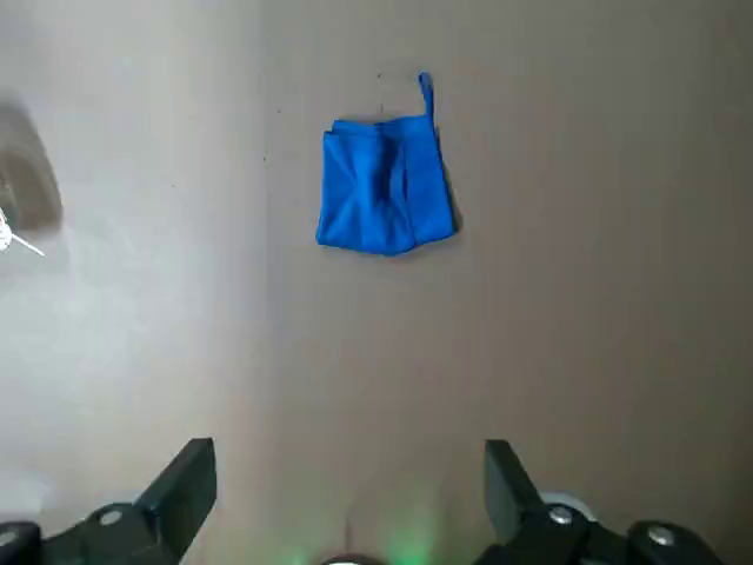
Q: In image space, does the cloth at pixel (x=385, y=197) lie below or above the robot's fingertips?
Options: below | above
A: above
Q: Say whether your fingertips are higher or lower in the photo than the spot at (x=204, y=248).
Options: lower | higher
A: lower
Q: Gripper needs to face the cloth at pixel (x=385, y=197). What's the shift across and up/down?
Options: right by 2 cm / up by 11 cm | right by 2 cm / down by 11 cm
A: right by 2 cm / up by 11 cm
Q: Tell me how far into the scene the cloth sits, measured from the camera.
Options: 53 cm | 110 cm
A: 53 cm
